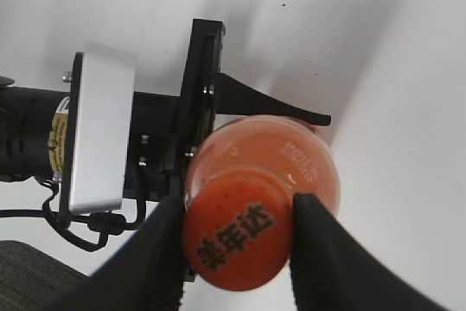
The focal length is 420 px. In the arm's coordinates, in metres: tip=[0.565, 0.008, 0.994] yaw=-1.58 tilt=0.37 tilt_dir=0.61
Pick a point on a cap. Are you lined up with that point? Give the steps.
Cap: at (238, 241)
Where the gripper would land: (240, 227)
Gap right in the picture ≈ 0.002 m
Gap up in the picture ≈ 0.000 m
Picture right, in the arm's axes = (cos(yaw), sin(yaw)) = (cos(-1.58), sin(-1.58)) = (-0.009, -1.000)
Picture up, in the arm's axes = (-sin(yaw), cos(yaw)) = (1.000, -0.009)
Move = gap right × picture right + gap up × picture up = 0.002 × (-0.009, -1.000) + 0.000 × (1.000, -0.009) = (0.000, -0.002) m
New position = tip + move = (0.565, 0.008) + (0.000, -0.002) = (0.565, 0.006) m
Length of the move = √(0.000² + (-0.002)²) = 0.002 m
Lined up (within 0.02 m)? 0.002 < 0.02, so yes
